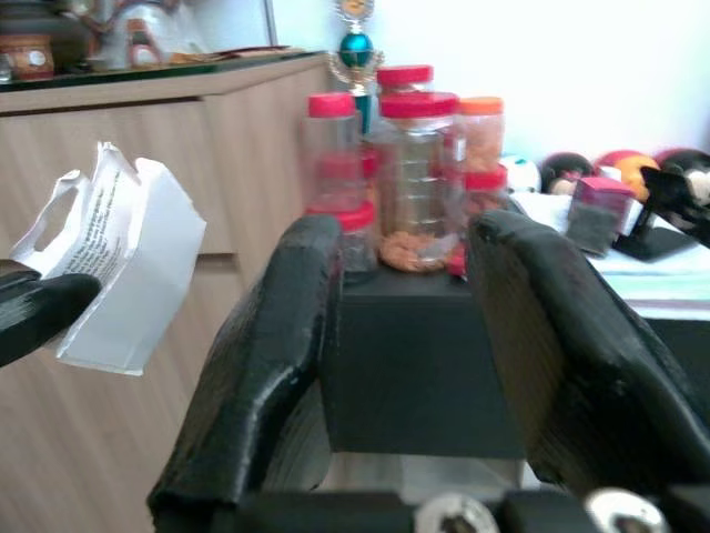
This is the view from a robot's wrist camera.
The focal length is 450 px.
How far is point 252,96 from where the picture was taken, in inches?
15.0in

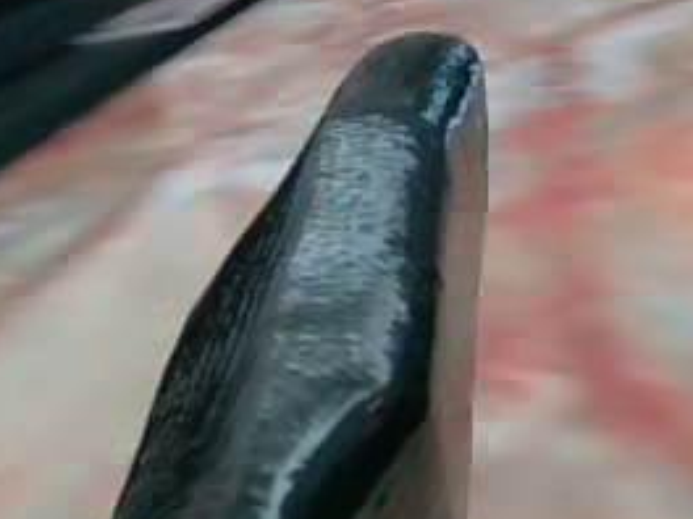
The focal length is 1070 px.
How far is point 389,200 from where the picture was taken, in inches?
2.6in

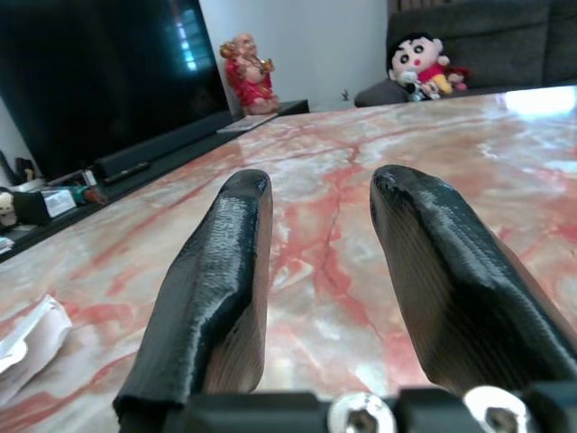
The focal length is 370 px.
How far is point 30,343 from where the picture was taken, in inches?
7.9in

